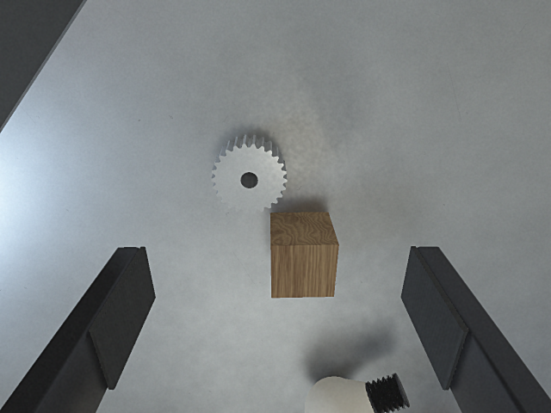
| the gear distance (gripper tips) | 8.2 cm |
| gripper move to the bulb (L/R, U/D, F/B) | right 6.1 cm, then down 17.2 cm, then forward 7.0 cm |
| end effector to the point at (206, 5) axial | 9.3 cm |
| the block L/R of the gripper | right |
